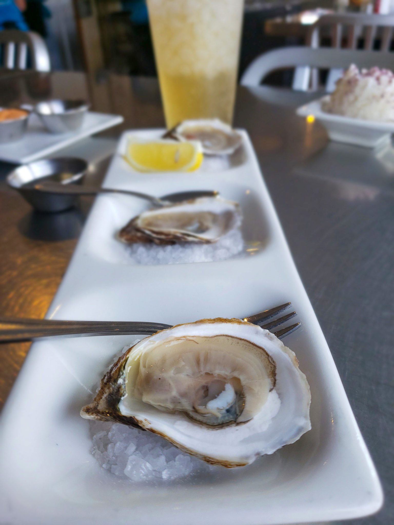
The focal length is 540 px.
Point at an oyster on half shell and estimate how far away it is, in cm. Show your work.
Position in the image: (210, 391)
Endpoints: (101, 381), (309, 399)
Size in the image = sqrt((309 - 101)^2 + (399 - 381)^2) = 209 px
Real size: about 8.7 cm
Depth = focal length * real size / size in the image = 540 * 8.7 / 209 = 22.5 cm
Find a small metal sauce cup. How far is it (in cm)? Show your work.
Position in the image: (54, 175)
Endpoints: (9, 185), (83, 173)
Size in the image = sqrt((83 - 9)^2 + (185 - 173)^2) = 75 px
Real size: about 5.6 cm
Depth = focal length * real size / size in the image = 540 * 5.6 / 75 = 40.3 cm
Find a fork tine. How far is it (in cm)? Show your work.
Position in the image: (267, 314)
Endpoints: (244, 320), (291, 304)
Size in the image = sqrt((291 - 244)^2 + (320 - 304)^2) = 50 px
Real size: about 2.3 cm
Depth = focal length * real size / size in the image = 540 * 2.3 / 50 = 24.8 cm
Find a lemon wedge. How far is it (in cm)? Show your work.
Position in the image: (164, 155)
Endpoints: (126, 155), (203, 156)
Size in the image = sqrt((203 - 126)^2 + (156 - 155)^2) = 77 px
Real size: about 5.5 cm
Depth = focal length * real size / size in the image = 540 * 5.5 / 77 = 38.6 cm
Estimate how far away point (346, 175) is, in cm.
43.6
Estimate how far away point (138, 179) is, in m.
0.38
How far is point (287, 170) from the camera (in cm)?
45.6
